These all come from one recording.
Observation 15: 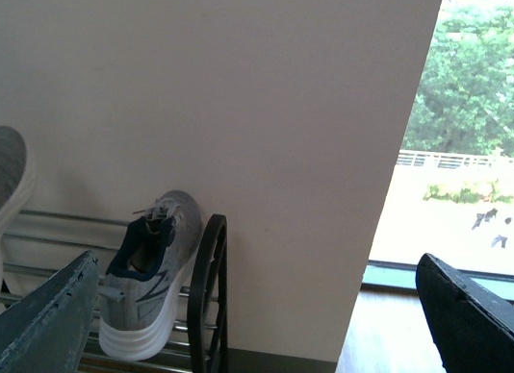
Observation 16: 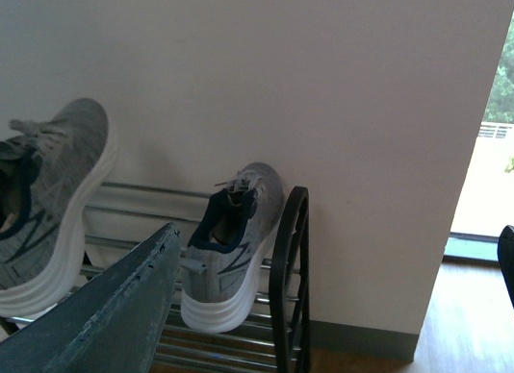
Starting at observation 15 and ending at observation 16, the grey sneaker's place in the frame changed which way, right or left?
Right.
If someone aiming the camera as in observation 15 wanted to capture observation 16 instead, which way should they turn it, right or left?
Left.
